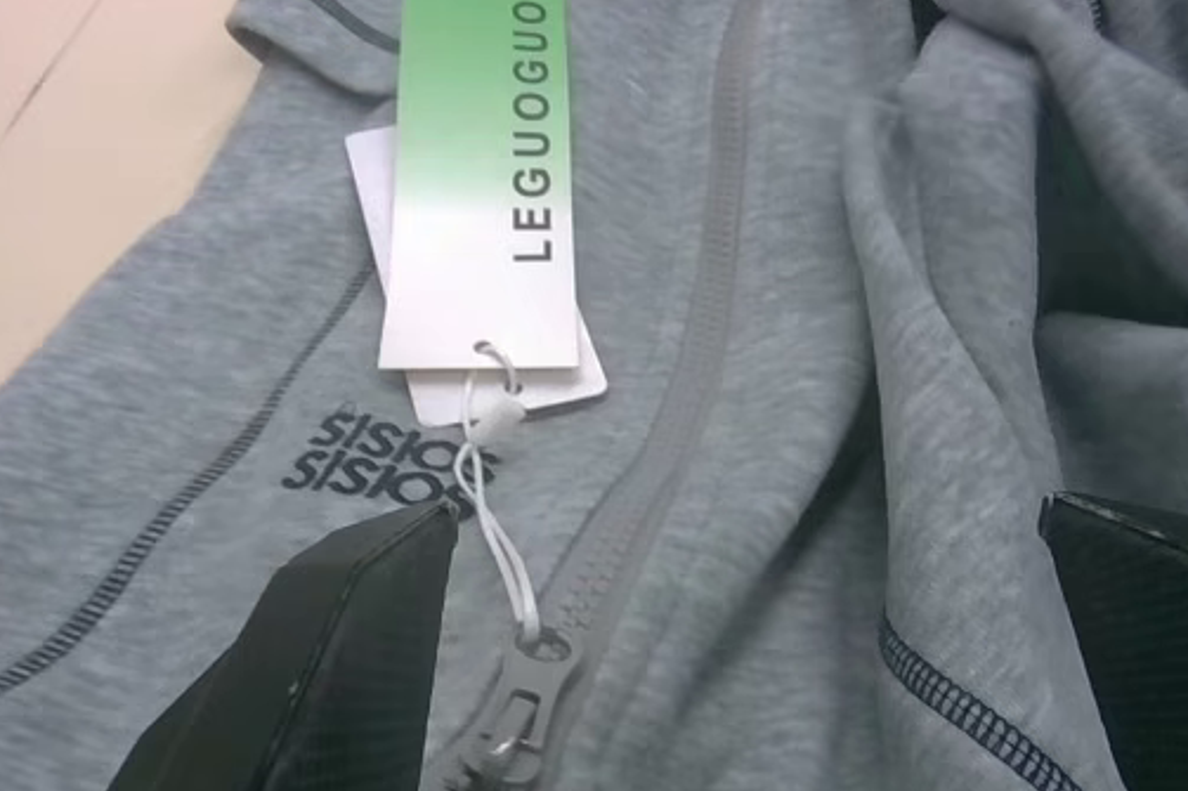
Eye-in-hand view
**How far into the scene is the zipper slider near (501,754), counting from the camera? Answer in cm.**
Looks like 12.4 cm.

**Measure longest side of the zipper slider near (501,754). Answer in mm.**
Somewhere around 25 mm.

